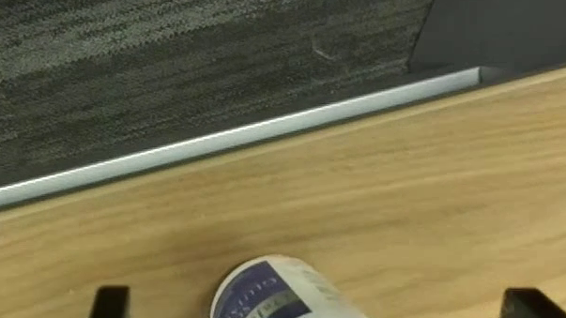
sensor-to-point <512, 26> distance (metres) = 1.18
direct distance point <292, 90>–point <512, 26> (metres) = 0.40
point <329, 252> depth value (metres) = 0.26
distance from camera to point <271, 5> (metres) = 1.33
point <522, 270>/point <283, 2> closer to camera = point <522, 270>
sensor-to-point <292, 90> distance (metres) = 1.37
point <283, 2> to point <522, 270> dist (metres) = 1.11
point <170, 47> camera depth (metres) = 1.29
